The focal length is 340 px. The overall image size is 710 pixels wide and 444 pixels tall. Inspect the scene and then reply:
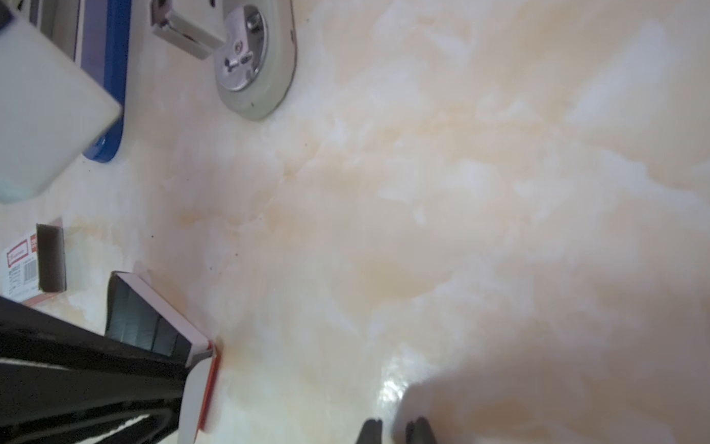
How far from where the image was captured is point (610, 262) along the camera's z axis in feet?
0.229

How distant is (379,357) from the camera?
0.102 meters

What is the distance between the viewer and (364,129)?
111 millimetres

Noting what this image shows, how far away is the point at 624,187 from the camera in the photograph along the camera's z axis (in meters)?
0.069

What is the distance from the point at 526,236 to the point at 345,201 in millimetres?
57

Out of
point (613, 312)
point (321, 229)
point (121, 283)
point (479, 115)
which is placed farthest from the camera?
point (121, 283)

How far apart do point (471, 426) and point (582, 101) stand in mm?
80

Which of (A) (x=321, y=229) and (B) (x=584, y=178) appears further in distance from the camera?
(A) (x=321, y=229)

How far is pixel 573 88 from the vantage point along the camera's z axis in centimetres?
7.7

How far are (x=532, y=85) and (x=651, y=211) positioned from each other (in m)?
0.038

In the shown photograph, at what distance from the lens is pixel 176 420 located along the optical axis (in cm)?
13.8

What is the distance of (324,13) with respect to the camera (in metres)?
0.124

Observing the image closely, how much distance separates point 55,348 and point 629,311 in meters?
0.160

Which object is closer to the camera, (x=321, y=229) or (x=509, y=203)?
(x=509, y=203)

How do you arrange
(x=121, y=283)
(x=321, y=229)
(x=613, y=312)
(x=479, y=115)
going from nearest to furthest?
(x=613, y=312) → (x=479, y=115) → (x=321, y=229) → (x=121, y=283)

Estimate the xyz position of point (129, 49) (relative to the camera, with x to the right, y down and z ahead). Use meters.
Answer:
(-0.116, -0.084, 0.201)

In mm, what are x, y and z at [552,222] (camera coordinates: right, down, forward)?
(47, 0, 77)

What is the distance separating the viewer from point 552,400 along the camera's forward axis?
0.074m

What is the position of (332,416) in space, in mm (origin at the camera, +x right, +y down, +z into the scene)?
(-7, 60, 111)

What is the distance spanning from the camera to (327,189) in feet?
0.389

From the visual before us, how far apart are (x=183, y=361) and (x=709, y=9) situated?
18.6 centimetres

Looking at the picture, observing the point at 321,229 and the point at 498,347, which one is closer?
the point at 498,347

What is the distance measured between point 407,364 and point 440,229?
0.124 ft
